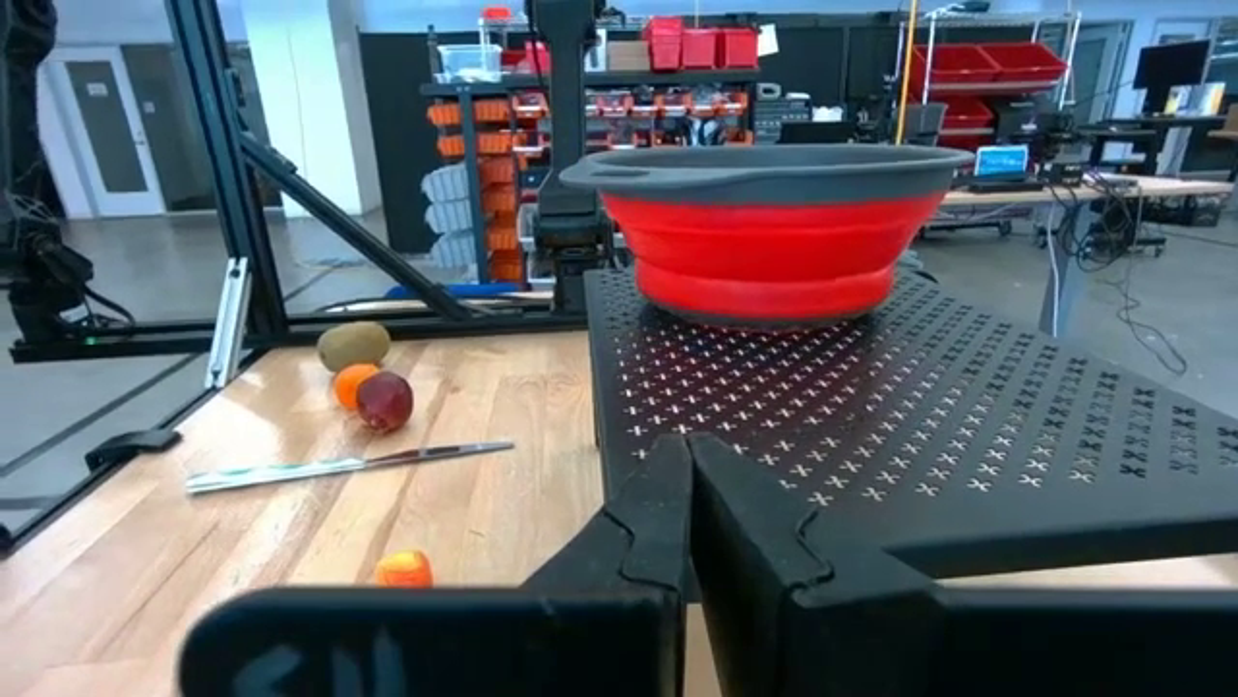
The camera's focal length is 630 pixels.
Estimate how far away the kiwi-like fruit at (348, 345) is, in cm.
60.4
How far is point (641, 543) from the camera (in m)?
0.07
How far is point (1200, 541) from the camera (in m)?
0.16
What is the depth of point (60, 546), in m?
0.39
